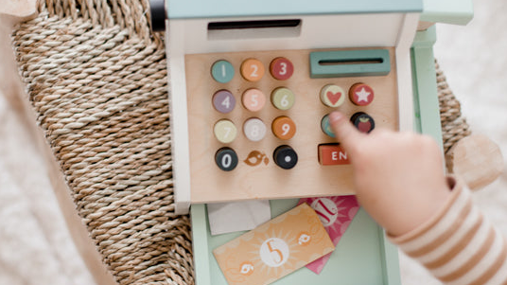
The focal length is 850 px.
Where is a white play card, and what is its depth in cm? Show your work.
Location: (237, 216)
Edges: (208, 221), (270, 210)
Apparent size = √((270 - 208)² + (221 - 210)²) = 63 px
Real size ≈ 5.3 cm
Distance from the camera = focal length · real size / apparent size = 850 · 5.3 / 63 = 71.5 cm
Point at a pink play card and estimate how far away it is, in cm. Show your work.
Location: (332, 220)
Edges: (316, 273), (340, 195)
Apparent size = √((340 - 316)² + (273 - 195)²) = 82 px
Real size ≈ 7.0 cm
Distance from the camera = focal length · real size / apparent size = 850 · 7.0 / 82 = 72.6 cm
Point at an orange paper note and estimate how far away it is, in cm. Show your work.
Location: (272, 250)
Edges: (223, 275), (323, 225)
Apparent size = √((323 - 223)² + (275 - 225)²) = 112 px
Real size ≈ 9.4 cm
Distance from the camera = focal length · real size / apparent size = 850 · 9.4 / 112 = 71.3 cm
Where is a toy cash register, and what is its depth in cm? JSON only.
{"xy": [289, 90], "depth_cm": 67.7}
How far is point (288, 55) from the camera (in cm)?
68.3
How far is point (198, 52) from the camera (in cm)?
67.3
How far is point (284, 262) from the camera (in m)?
0.719
